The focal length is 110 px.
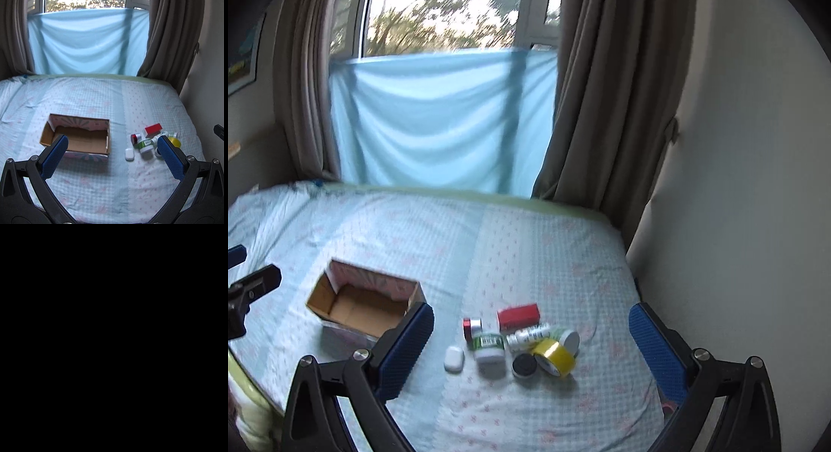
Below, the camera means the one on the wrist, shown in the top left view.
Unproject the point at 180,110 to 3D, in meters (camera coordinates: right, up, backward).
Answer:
(0.509, 0.008, -0.672)

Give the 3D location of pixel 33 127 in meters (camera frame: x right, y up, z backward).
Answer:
(-0.476, -0.098, -0.511)

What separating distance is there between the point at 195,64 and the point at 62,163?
3.927 feet

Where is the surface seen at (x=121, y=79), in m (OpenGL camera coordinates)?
(0.074, 0.266, -0.836)

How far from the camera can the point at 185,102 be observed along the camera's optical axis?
85.6cm

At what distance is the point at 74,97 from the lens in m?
0.69

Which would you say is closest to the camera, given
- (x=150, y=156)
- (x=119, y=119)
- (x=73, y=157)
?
(x=73, y=157)

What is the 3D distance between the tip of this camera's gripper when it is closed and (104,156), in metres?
0.29

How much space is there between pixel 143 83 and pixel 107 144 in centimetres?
60.8

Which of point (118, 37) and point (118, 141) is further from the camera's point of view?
point (118, 37)

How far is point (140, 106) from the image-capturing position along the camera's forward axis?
0.67 metres

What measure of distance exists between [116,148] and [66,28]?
1.08 metres

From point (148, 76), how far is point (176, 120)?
493 millimetres

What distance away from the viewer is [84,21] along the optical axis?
671 mm

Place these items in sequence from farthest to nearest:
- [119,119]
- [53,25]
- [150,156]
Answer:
1. [53,25]
2. [119,119]
3. [150,156]

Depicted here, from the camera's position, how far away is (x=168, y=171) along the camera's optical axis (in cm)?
40.6

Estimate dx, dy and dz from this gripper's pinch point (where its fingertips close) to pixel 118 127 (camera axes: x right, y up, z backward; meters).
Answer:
(0.031, -0.056, -0.437)

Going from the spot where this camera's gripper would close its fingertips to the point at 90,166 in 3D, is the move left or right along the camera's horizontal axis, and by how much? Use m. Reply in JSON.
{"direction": "left", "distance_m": 0.098}

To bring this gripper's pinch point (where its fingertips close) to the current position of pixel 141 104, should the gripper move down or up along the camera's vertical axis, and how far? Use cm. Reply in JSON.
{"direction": "up", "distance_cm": 7.6}

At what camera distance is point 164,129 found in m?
0.57

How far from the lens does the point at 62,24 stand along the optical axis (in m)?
0.67

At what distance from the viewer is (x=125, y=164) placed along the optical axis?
0.45 metres

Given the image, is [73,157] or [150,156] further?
[150,156]

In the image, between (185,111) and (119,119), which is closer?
(119,119)

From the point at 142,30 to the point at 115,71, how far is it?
1.703 feet

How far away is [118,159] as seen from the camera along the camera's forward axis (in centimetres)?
46.1

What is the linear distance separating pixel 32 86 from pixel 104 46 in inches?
30.31
